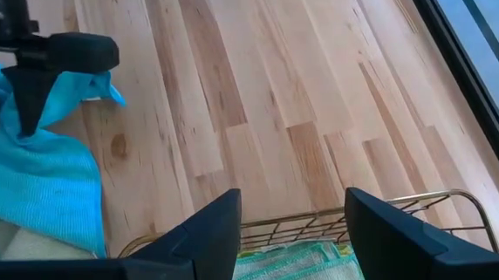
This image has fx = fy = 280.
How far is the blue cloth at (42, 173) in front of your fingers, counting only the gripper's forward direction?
0.159 m
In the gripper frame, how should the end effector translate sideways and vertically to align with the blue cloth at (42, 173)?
left: 0.237 m; down: 0.063 m
